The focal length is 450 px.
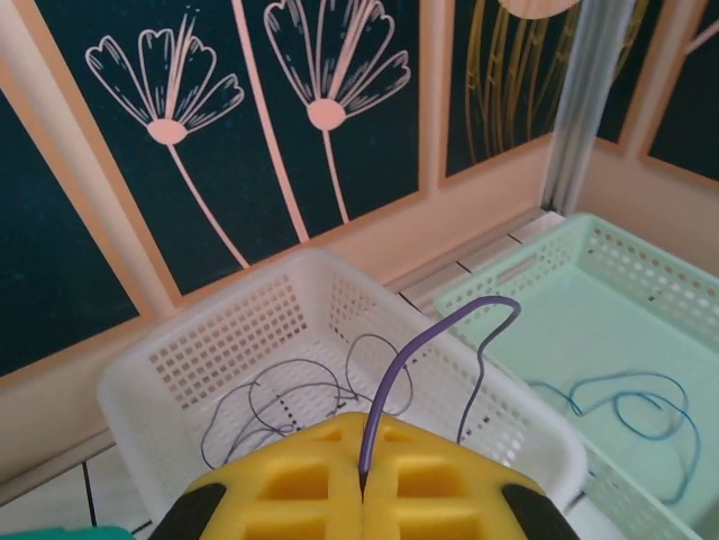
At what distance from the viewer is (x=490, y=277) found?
0.49 m

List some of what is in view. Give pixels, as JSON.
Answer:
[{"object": "purple cable", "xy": [389, 384]}]

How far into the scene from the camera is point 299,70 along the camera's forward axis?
1.292ft

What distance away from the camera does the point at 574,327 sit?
0.52 meters

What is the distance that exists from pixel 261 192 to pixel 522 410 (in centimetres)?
30.7

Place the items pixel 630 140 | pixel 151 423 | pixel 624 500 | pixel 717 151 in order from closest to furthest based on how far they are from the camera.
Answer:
1. pixel 624 500
2. pixel 151 423
3. pixel 717 151
4. pixel 630 140

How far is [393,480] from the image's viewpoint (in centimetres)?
6.7

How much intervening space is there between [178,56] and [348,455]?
355 millimetres

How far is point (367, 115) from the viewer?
460 mm

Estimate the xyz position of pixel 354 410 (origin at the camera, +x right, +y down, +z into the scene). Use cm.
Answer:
(-0.3, 14.2, 46.0)

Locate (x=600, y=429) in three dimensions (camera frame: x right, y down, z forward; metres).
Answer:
(0.235, 0.151, 0.426)

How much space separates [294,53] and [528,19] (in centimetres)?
29.8

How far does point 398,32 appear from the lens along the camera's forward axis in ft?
1.40

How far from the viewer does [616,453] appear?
16.05 inches

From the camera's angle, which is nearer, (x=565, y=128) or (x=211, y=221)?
(x=211, y=221)

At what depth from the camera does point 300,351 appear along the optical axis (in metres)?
0.52

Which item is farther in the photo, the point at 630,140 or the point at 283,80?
the point at 630,140

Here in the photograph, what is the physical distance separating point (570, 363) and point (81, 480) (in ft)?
1.71
